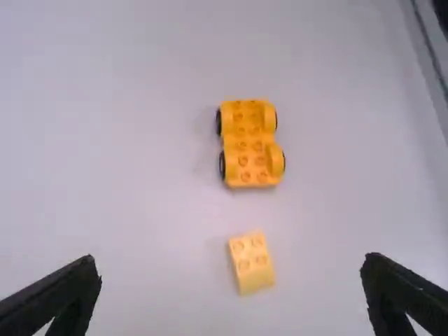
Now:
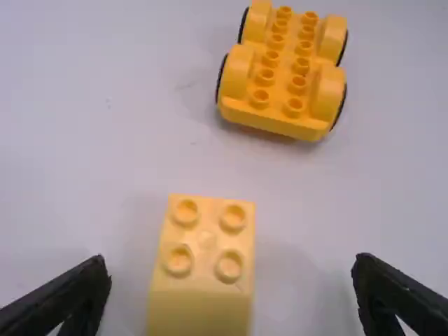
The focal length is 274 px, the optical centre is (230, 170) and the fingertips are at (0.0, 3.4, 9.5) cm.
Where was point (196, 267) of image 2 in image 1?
[250, 263]
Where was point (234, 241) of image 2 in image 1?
[260, 250]
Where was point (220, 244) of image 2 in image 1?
[255, 253]
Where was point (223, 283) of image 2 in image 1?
[261, 265]
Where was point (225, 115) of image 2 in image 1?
[230, 186]
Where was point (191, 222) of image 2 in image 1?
[241, 249]
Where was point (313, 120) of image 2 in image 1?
[273, 178]
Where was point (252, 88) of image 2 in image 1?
[241, 171]
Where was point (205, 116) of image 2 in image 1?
[214, 182]
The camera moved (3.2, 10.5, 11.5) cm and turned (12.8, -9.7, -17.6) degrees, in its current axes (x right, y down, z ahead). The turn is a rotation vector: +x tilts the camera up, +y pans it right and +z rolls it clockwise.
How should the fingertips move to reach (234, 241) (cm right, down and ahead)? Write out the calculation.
In image 1: (260, 250)
Lens distortion: small
Corrected for the turn = (260, 250) rotated by (-12.8, 9.7, 17.6) degrees = (274, 339)
Parallax in y = 339 - 241 = 98 px
Pixels from centre = 339 - 170 = 169 px
Depth = (focal length * move down - pixels from centre * move ahead) / parallax = (274 * 10.5 - 169 * 11.5) / 98 = (2877 - 1943.5) / 98 = 933.5 / 98 = 9.5 cm
Right of the camera = (x - centre x) * depth / focal length = (234 - 230) * 9.5 / 274 = 0.1 cm
Down from the camera = (y - centre y) * depth / focal length = (241 - 170) * 9.5 / 274 = 2.5 cm
Offset = (right, down, depth) - fingertips = (0.1, 2.5, 9.5) - (0.0, 3.4, 9.5) = (0.1, -0.9, 0.0) cm
Between the fingers? maybe
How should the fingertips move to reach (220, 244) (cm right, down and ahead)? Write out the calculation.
In image 1: (255, 253)
Lens distortion: small
Corrected for the turn = (255, 253) rotated by (-12.8, 9.7, 17.6) degrees = (267, 340)
Parallax in y = 340 - 244 = 96 px
Pixels from centre = 340 - 170 = 170 px
Depth = (focal length * move down - pixels from centre * move ahead) / parallax = (274 * 10.5 - 170 * 11.5) / 96 = (2877 - 1955) / 96 = 922 / 96 = 9.6 cm
Right of the camera = (x - centre x) * depth / focal length = (220 - 230) * 9.6 / 274 = -0.4 cm
Down from the camera = (y - centre y) * depth / focal length = (244 - 170) * 9.6 / 274 = 2.6 cm
Offset = (right, down, depth) - fingertips = (-0.4, 2.6, 9.6) - (0.0, 3.4, 9.5) = (-0.4, -0.8, 0.1) cm
Between the fingers? yes
